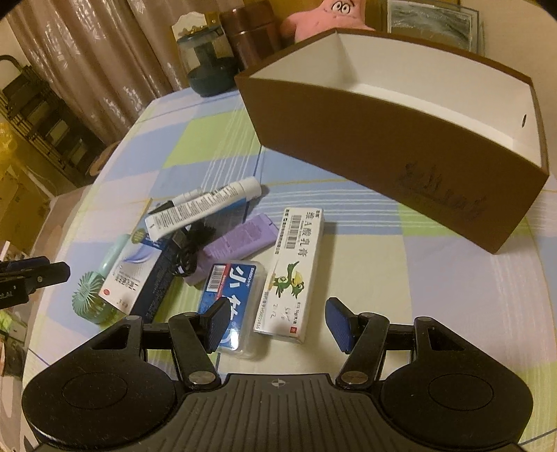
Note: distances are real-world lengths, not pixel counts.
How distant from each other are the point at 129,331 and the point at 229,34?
55.1 cm

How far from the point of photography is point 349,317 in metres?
0.10

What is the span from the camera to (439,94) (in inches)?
12.14

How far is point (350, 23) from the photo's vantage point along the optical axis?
0.34m

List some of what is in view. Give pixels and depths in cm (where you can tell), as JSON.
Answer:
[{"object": "blue pack", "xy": [235, 296]}, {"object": "white ointment box", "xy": [296, 268], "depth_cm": 21.8}]

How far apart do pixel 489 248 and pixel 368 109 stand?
7.01 inches

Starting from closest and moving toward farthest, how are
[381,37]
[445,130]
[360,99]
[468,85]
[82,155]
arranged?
[445,130]
[360,99]
[468,85]
[381,37]
[82,155]

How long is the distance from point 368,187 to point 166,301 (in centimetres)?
25.7

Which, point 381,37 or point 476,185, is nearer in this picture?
point 476,185

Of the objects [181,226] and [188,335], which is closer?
[188,335]

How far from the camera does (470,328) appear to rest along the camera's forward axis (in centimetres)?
17.1

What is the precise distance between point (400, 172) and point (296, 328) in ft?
0.55

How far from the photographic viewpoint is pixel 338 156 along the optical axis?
0.27m

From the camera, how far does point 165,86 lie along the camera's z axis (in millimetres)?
1326

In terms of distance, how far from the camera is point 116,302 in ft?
0.75

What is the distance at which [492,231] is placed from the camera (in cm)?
17.8

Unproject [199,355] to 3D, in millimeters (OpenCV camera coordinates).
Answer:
(-22, 33, 68)

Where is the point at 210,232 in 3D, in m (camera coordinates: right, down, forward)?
(-0.074, -0.010, 0.286)
